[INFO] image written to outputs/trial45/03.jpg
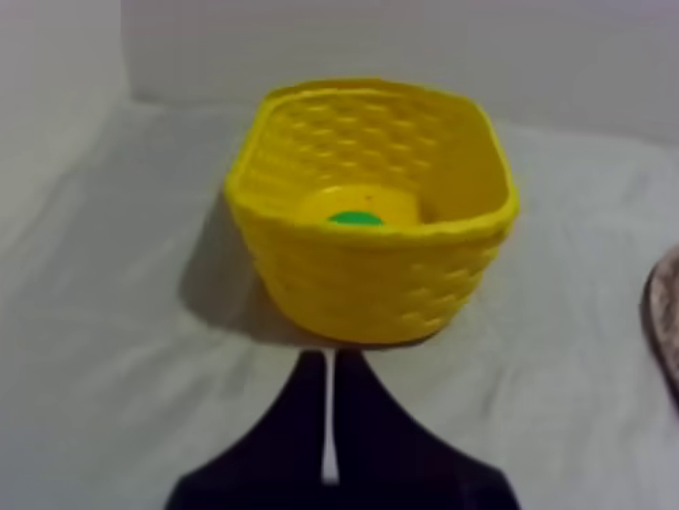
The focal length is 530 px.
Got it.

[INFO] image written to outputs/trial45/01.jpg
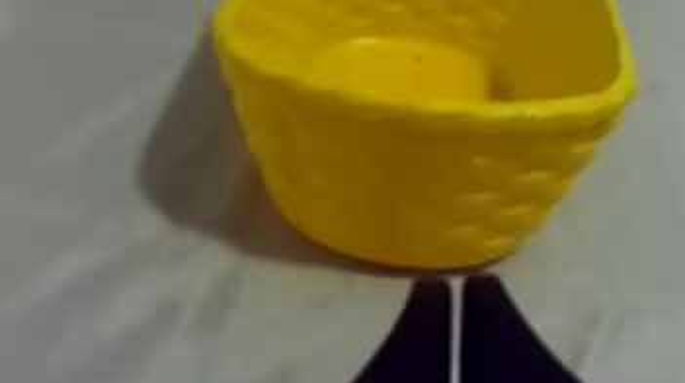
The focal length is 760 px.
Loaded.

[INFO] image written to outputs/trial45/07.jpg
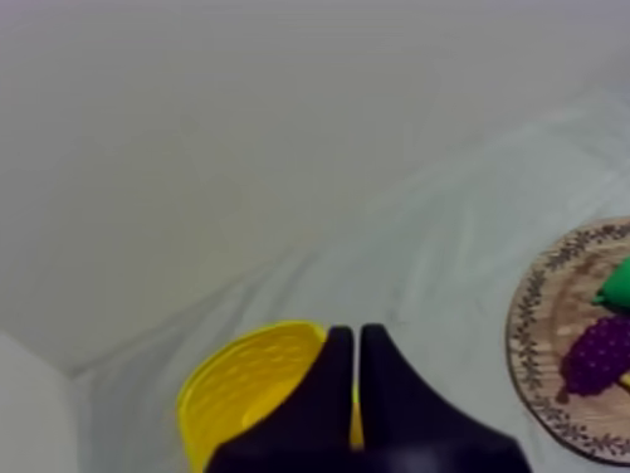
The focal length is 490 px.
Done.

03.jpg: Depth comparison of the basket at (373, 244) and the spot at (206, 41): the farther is the spot at (206, 41).
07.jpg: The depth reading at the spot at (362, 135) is 67.1 centimetres.
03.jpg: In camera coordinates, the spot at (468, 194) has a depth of 42.5 centimetres.
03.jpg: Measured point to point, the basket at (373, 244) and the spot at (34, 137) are 40.8 centimetres apart.
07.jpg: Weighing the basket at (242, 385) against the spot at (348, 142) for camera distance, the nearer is the basket at (242, 385).
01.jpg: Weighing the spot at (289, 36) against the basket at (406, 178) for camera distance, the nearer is the basket at (406, 178).
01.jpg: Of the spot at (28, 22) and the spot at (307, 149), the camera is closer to the spot at (307, 149).
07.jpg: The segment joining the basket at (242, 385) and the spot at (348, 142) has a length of 35.5 centimetres.
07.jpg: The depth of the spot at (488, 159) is 72.4 centimetres.
